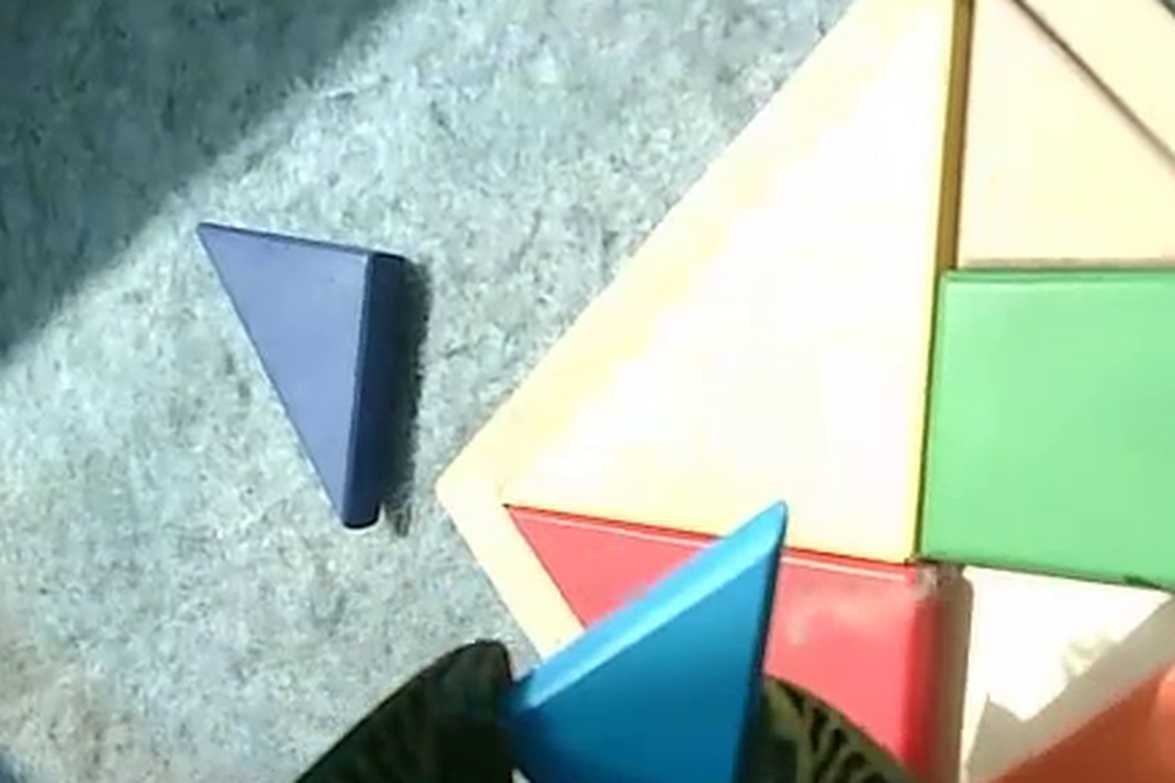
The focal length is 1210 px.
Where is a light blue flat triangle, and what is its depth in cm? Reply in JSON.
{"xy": [661, 687], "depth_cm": 11.1}
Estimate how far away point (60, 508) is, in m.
0.269
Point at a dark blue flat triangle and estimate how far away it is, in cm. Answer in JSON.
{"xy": [312, 352], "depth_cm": 20.8}
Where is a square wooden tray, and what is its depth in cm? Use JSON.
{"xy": [755, 341], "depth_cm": 16.2}
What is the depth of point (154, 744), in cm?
25.7
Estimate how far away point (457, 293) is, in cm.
20.2
